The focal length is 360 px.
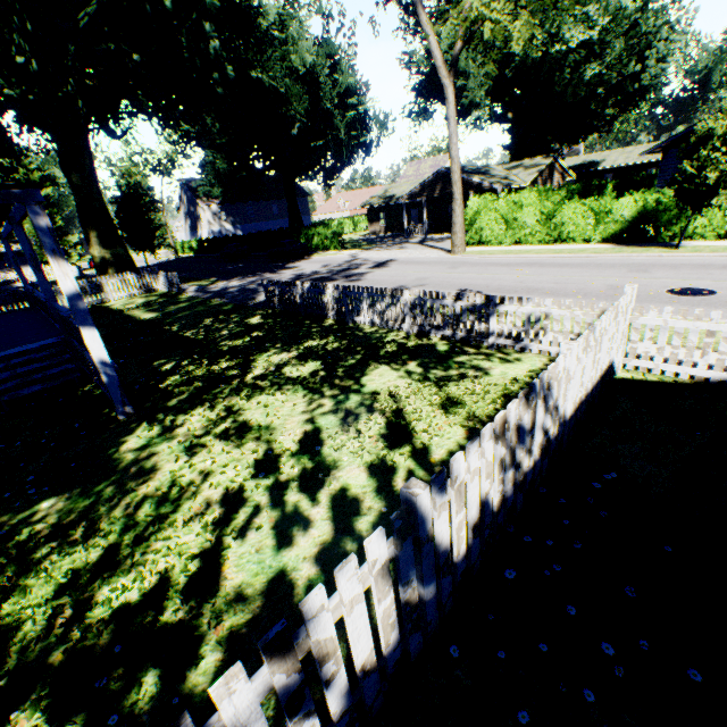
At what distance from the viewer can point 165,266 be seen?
44.3 meters

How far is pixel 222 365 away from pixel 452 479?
853 cm

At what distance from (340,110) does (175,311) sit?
133 feet

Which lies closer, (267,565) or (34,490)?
(267,565)

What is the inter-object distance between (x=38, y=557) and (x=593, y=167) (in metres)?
69.0

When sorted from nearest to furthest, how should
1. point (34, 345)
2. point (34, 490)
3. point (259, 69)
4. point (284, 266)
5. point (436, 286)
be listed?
point (34, 490)
point (34, 345)
point (436, 286)
point (284, 266)
point (259, 69)

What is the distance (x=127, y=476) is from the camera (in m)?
5.84

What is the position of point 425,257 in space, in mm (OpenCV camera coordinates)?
(4034, -6921, 23688)

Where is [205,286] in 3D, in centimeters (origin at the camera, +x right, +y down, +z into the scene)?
(-1025, -496, 2352)

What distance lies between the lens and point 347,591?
2109 mm

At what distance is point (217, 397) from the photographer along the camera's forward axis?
8055 mm

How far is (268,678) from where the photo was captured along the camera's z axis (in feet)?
6.06

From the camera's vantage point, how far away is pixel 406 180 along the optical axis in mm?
77375

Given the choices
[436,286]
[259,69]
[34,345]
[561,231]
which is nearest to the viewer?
[34,345]

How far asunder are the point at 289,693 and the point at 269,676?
19 centimetres

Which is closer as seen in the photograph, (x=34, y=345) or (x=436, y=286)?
(x=34, y=345)

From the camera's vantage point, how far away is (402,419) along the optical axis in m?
6.28

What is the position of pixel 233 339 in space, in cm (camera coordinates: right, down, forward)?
(-437, -82, 1220)

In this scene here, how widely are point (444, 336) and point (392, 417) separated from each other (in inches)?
153

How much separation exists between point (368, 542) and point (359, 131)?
53596 millimetres

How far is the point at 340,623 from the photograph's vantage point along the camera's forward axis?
132 inches

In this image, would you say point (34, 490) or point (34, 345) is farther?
point (34, 345)

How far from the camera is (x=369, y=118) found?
47.8 meters
